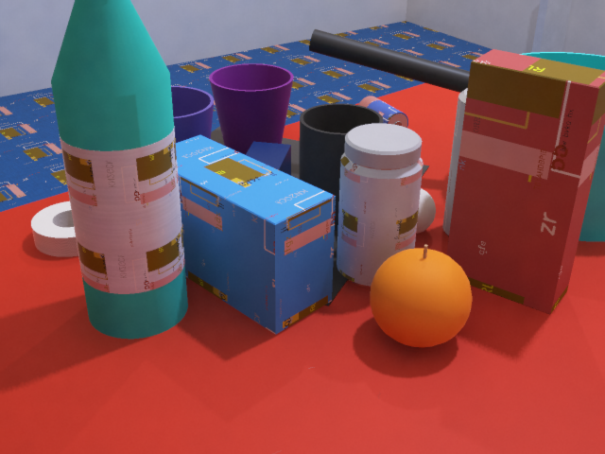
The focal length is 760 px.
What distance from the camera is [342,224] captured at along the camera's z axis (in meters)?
0.60

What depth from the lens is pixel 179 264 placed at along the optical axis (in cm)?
55.3

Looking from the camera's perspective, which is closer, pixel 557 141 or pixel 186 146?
pixel 557 141

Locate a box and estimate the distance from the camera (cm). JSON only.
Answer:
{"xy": [254, 234], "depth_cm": 53.1}

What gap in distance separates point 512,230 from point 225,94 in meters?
0.35

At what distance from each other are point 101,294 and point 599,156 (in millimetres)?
422

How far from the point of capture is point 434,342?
52.7 cm

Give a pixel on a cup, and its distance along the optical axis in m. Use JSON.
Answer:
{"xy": [251, 106], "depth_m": 0.791}

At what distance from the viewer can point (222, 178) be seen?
57.0cm

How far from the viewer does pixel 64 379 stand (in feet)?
1.69

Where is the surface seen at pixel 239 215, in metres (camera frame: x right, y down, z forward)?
(-0.045, -0.008, 0.536)

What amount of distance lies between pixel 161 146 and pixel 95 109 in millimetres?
51

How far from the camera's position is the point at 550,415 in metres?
0.49

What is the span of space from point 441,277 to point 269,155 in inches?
10.29

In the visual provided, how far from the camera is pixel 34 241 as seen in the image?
26.06 inches

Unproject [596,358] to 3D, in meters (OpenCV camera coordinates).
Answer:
(0.211, 0.094, 0.540)

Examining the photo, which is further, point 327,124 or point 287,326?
point 327,124

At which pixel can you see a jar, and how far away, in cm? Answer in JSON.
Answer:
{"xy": [377, 198], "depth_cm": 56.4}

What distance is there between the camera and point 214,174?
57.5 cm

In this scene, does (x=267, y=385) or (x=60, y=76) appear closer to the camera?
(x=60, y=76)
